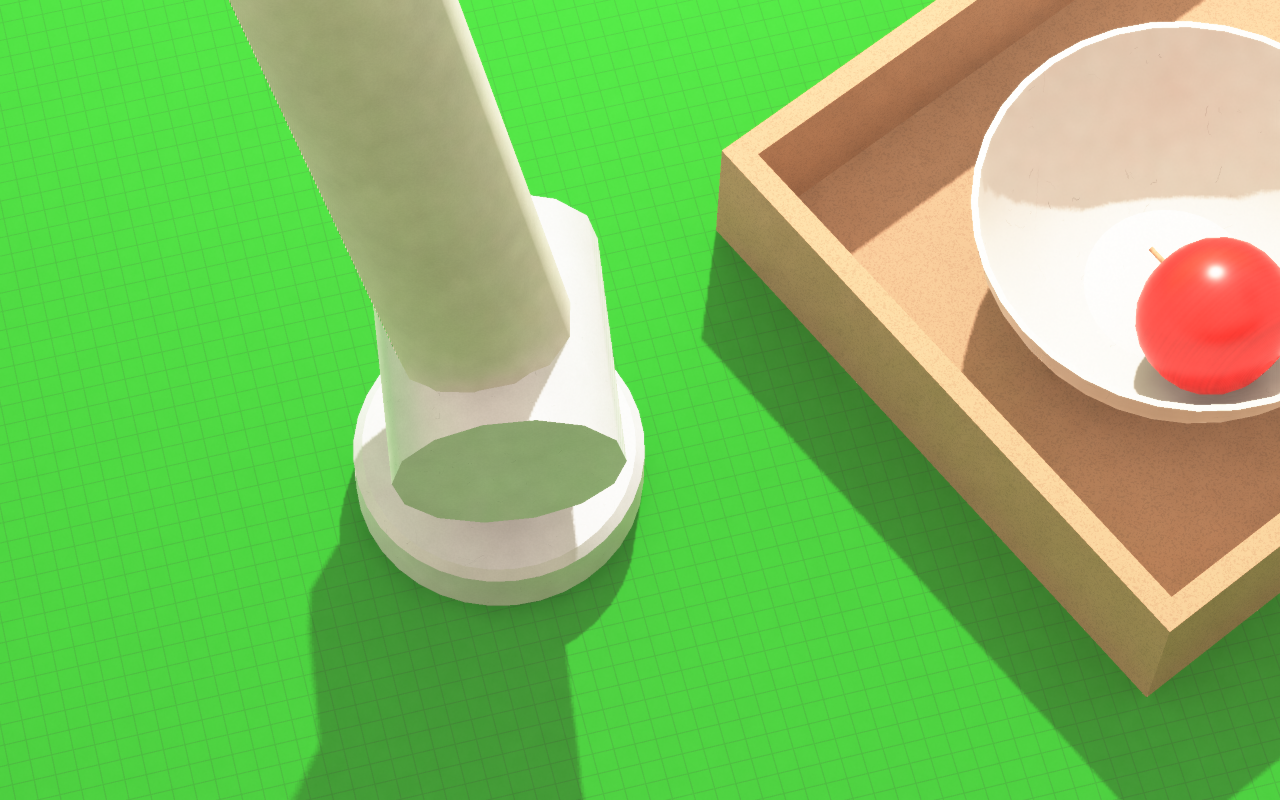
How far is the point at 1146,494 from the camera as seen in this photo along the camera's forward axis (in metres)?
1.806

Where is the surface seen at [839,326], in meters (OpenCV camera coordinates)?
(0.090, -0.033, 1.807)

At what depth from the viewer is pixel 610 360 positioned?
169.1 centimetres

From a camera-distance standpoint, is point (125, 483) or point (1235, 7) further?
point (1235, 7)

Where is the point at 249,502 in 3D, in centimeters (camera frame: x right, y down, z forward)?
(-17.6, 4.6, 180.0)

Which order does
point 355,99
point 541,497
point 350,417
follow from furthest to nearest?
point 350,417 > point 541,497 > point 355,99

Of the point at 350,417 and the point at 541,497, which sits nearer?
the point at 541,497

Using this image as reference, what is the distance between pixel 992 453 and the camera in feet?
5.725

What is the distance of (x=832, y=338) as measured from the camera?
5.983 ft

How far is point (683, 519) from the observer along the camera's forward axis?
1.800 m

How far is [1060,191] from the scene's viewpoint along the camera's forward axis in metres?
1.854

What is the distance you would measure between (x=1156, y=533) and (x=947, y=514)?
3.71 inches

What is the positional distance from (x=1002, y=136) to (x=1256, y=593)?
0.780ft

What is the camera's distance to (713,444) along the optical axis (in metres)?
1.817

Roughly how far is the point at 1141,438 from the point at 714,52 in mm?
281

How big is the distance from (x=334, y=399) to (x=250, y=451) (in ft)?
0.150

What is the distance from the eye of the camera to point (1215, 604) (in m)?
1.718
